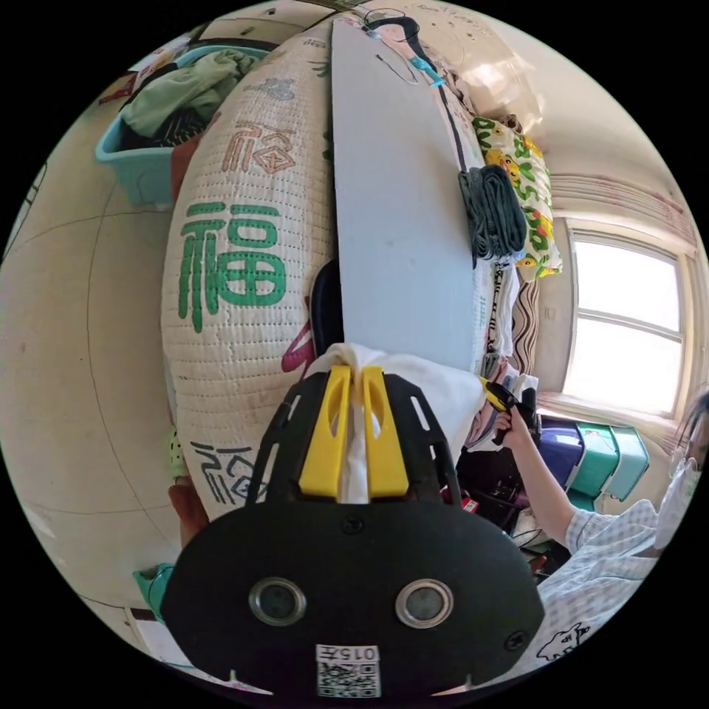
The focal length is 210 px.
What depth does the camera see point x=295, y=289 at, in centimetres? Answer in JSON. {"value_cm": 17.9}
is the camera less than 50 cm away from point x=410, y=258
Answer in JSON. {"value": true}
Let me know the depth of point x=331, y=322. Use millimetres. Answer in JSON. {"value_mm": 205}
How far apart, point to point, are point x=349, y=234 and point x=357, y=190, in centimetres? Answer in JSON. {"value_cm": 6.5}
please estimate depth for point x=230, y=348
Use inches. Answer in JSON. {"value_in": 6.0}
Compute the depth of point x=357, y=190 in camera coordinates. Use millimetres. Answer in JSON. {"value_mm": 192}
